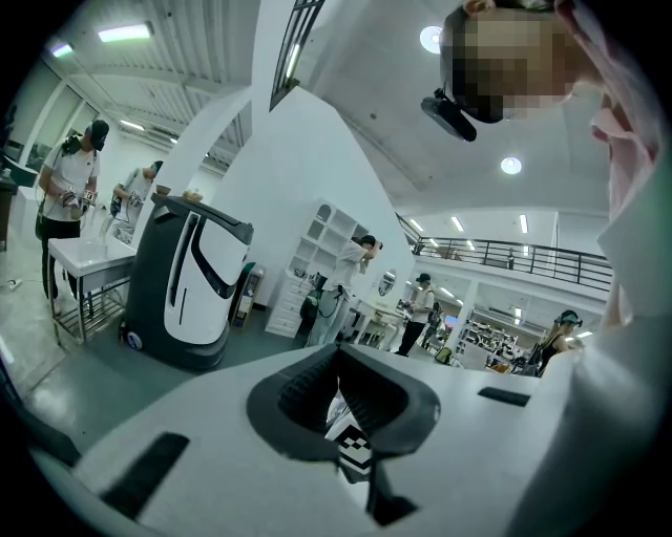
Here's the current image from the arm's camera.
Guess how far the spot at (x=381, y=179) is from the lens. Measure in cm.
Around 652.2 centimeters.
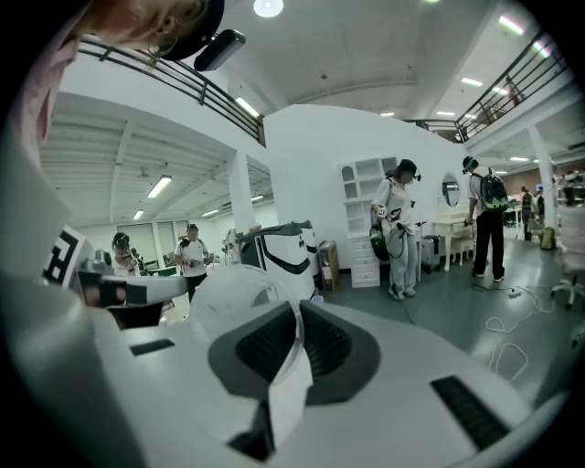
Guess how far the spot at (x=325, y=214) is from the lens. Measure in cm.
Around 235.5 centimeters.
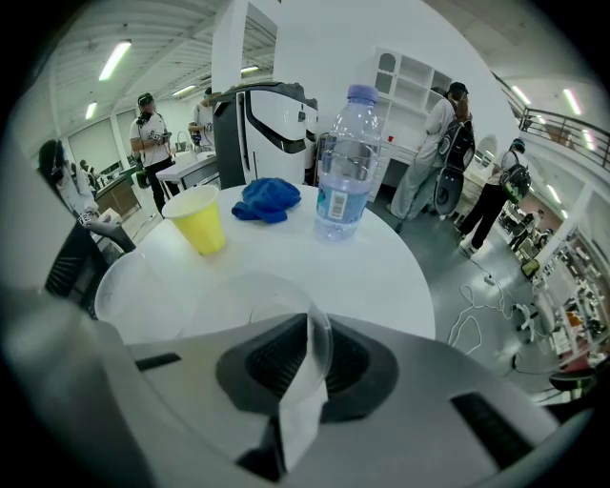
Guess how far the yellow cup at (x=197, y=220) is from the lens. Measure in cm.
Around 12.9 centimeters.
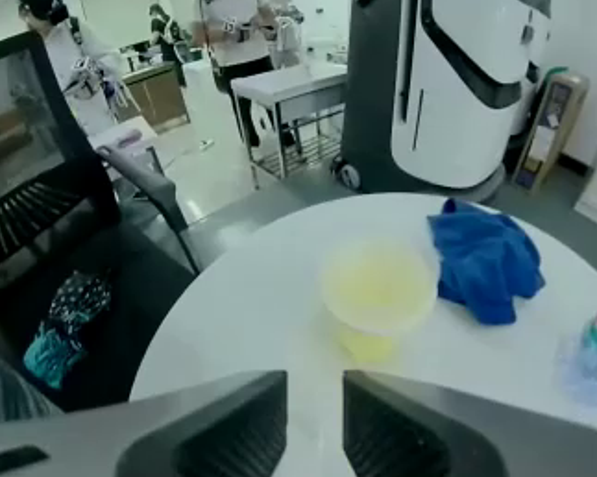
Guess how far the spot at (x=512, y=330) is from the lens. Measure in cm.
Around 19.7 centimeters.
